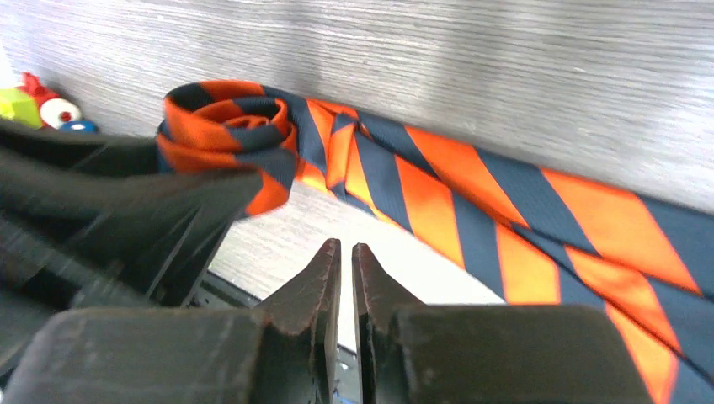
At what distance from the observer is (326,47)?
18.4 cm

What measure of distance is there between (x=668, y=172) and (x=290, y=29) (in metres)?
0.178

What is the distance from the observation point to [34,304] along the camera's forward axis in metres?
0.108

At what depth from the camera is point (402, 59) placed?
0.546 ft

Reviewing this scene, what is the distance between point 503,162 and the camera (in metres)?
0.160

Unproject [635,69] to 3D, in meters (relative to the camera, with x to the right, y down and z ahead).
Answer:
(0.099, -0.048, 0.126)

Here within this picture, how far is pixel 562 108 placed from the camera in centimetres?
14.2

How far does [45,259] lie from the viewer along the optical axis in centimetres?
9.8

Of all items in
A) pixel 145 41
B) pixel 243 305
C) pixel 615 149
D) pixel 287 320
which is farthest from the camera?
pixel 243 305

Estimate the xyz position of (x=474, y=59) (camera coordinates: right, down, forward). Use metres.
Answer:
(0.051, -0.061, 0.151)

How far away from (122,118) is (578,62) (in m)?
0.334

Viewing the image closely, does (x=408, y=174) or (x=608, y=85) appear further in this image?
(x=408, y=174)

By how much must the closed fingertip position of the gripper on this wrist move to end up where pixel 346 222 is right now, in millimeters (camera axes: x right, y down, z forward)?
(-1, -8, 80)

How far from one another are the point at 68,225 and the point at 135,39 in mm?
207

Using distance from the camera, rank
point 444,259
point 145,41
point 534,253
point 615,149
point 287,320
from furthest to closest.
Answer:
point 145,41 > point 444,259 > point 534,253 > point 615,149 > point 287,320

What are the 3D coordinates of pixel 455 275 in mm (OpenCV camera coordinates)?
(58, 39, 203)

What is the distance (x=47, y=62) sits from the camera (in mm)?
335

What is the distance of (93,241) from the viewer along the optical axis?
12.1cm

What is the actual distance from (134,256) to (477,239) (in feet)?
0.485

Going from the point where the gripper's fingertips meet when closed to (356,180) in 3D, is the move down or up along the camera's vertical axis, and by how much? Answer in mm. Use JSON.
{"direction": "up", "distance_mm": 32}

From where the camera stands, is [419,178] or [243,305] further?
[243,305]

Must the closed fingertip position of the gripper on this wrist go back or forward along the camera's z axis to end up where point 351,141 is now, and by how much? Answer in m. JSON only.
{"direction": "forward", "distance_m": 0.036}

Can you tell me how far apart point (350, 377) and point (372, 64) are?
24.4 centimetres

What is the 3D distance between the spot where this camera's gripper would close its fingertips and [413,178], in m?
0.053

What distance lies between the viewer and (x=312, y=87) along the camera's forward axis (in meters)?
0.198

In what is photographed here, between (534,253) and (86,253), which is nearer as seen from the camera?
(86,253)

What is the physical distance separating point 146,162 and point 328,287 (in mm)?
123
